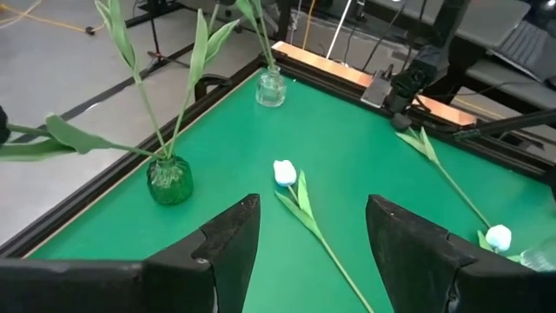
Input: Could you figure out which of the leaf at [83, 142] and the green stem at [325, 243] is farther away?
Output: the green stem
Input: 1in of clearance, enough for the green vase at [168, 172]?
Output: nope
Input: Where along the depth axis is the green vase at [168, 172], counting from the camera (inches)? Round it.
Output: approx. 16in
